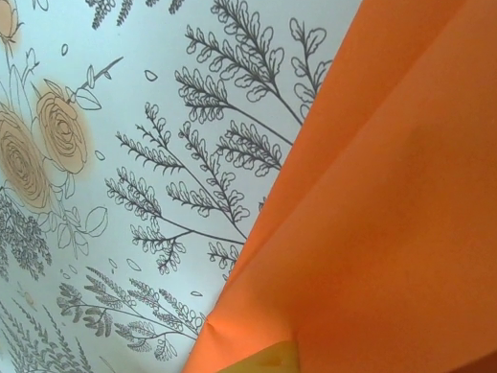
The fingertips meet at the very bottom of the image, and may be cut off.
What would it take, sideways and vertically, for the arm to point at the orange paper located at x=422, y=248?
19 mm right and 41 mm up in the end effector's frame.
the depth at the orange paper?
It's about 60 mm away.
